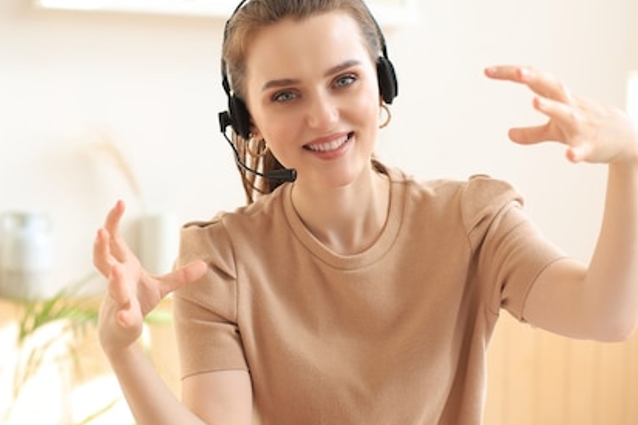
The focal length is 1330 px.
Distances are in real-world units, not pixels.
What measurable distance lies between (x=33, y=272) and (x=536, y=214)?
1.62m

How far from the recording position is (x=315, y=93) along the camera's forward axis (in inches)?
71.6

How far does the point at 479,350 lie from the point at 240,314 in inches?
14.0

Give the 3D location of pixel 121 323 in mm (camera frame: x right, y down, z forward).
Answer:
(-220, 123, 1474)

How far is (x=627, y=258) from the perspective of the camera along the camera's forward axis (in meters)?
1.66

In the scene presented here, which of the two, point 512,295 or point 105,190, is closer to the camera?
point 512,295

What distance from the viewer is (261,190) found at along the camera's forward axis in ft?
7.04

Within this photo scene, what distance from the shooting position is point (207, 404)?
177 centimetres

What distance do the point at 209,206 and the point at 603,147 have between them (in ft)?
7.72

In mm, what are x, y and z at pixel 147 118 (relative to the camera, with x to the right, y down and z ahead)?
(-474, -261, 3690)

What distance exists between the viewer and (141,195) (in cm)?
369

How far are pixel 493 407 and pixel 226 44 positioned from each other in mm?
2303

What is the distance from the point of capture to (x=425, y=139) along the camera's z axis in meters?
4.05

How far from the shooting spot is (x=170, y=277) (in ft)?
5.19

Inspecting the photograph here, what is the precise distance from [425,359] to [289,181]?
368 mm

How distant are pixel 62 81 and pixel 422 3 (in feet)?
3.74

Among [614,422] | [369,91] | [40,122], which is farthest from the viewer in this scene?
[614,422]

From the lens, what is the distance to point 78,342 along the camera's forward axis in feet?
11.3

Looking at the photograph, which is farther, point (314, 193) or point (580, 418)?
point (580, 418)

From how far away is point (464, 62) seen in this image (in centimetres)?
411

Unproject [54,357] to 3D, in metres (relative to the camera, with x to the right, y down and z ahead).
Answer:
(-0.68, 0.38, 3.43)

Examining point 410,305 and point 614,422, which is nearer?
point 410,305

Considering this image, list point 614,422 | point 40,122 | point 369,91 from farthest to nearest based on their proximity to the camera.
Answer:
point 614,422 > point 40,122 > point 369,91
